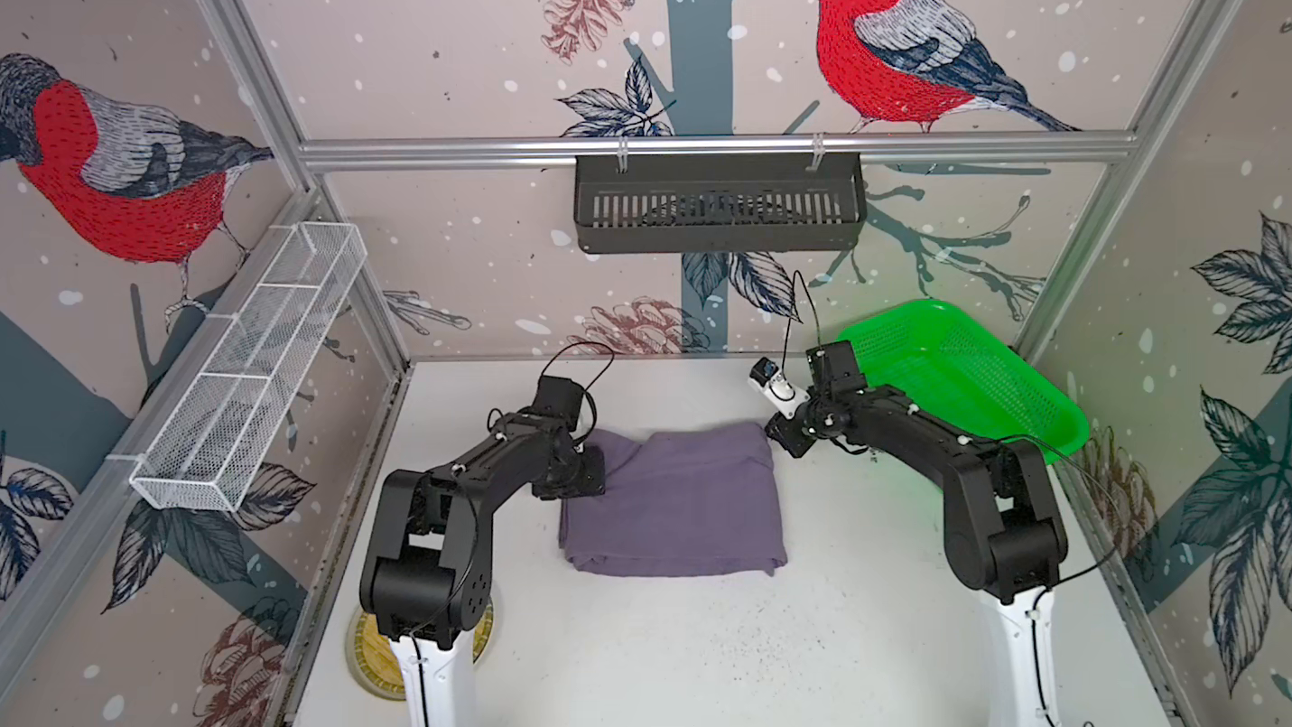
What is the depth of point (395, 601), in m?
0.545
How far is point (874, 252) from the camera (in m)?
1.136
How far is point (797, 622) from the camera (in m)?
0.913
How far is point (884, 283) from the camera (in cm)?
118.4
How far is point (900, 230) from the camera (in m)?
1.099
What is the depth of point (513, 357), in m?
1.293
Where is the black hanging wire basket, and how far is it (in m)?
(624, 204), 0.974 m
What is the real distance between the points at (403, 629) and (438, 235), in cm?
74.5
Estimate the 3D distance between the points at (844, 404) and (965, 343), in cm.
48.0
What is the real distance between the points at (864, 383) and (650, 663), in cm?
47.3
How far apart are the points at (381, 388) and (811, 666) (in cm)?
93.7
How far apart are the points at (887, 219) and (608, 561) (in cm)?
70.9
